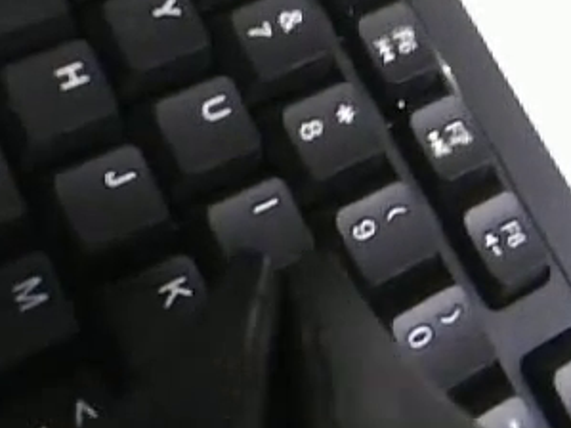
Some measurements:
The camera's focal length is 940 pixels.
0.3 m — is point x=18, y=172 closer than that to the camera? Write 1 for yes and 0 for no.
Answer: 1
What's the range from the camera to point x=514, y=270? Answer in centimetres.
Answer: 16.2 cm.
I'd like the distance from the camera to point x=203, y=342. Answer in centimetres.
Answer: 9.2 cm.
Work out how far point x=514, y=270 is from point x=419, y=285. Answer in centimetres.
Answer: 1.7 cm.
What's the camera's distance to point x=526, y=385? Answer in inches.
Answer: 6.4 in.
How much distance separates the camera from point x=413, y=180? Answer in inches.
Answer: 6.4 in.
